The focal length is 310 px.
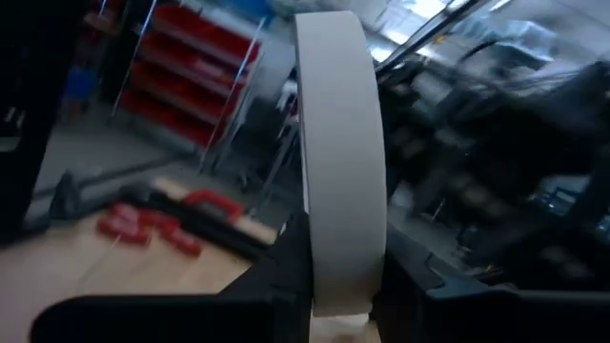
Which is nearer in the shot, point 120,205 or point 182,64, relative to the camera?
point 120,205

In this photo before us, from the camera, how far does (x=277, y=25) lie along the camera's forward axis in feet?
11.273

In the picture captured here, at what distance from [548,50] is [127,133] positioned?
462.2 cm

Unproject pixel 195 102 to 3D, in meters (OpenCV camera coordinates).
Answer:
(-1.207, -0.778, 3.337)

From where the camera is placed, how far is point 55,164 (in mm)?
2071

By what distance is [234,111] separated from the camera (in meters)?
3.488

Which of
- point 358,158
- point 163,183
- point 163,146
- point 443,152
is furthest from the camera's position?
point 163,146

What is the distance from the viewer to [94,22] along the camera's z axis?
3163 millimetres

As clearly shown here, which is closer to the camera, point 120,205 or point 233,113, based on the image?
point 120,205

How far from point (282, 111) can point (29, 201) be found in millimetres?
2374

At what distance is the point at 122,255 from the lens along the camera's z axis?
0.416 m

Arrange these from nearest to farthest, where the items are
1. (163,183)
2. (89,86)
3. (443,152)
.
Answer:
1. (443,152)
2. (163,183)
3. (89,86)

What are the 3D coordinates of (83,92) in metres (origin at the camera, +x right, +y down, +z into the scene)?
(-2.168, -0.787, 2.957)

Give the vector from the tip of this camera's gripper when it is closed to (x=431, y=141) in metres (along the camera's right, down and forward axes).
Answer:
(0.091, -0.046, 0.142)

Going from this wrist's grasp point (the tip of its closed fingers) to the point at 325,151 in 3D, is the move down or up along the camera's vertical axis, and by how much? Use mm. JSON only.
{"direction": "up", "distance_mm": 25}

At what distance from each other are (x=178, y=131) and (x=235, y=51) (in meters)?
1.071

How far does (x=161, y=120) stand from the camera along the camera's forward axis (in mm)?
3413

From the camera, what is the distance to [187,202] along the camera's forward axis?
24.63 inches

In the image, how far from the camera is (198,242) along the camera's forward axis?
52.7 cm

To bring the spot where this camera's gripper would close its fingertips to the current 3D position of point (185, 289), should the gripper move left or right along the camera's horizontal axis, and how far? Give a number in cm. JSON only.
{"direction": "left", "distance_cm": 17.4}

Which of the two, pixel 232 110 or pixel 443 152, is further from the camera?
pixel 232 110

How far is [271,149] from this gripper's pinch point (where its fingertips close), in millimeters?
3451

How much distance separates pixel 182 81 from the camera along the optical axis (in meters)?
3.340

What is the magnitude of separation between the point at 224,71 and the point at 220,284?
3207mm

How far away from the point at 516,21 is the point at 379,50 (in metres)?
1.543

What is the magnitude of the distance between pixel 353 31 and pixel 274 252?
0.208ft

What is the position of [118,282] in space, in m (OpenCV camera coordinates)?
(-0.229, 0.132, 0.371)
